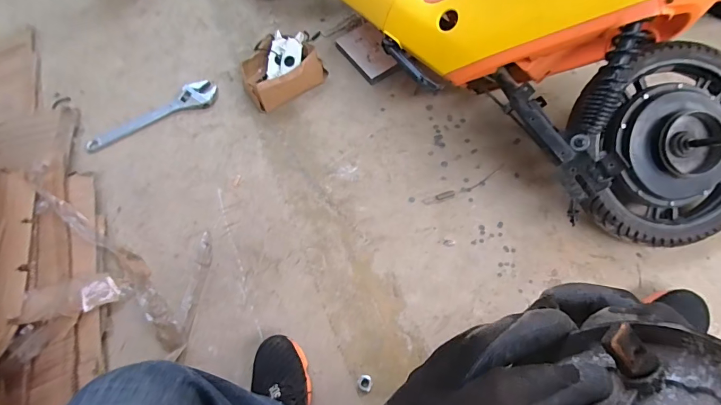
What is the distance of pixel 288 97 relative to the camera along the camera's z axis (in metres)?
0.947

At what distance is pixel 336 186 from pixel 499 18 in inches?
18.52

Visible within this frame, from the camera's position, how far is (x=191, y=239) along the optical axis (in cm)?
82.2

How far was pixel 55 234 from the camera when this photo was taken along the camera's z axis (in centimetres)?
79.8

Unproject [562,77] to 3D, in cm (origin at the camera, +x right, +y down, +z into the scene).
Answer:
(53.9, -33.5, 99.8)

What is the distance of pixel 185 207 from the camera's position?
871mm

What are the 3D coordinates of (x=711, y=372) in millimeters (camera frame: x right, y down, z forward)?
(143, 69, 152)

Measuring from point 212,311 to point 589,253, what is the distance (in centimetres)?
77.1

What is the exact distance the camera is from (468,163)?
870 mm

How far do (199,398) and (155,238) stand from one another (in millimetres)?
620

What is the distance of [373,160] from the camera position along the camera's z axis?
88.8 cm

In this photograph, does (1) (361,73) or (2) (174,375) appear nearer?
(2) (174,375)

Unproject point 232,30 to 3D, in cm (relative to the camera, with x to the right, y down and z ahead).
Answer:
(-38.0, -51.3, 111.3)

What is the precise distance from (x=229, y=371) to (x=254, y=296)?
0.144m

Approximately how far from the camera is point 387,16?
0.796m

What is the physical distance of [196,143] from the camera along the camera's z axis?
37.17 inches

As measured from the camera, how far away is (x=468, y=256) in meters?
0.769

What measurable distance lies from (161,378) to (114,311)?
59.3 cm

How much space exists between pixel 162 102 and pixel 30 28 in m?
0.564

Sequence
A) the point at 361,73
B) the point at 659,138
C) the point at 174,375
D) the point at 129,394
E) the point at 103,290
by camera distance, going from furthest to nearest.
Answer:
the point at 361,73 → the point at 103,290 → the point at 659,138 → the point at 174,375 → the point at 129,394

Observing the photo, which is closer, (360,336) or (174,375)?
(174,375)

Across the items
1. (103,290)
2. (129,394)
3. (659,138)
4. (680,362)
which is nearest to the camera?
(680,362)

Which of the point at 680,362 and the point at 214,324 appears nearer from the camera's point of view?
the point at 680,362
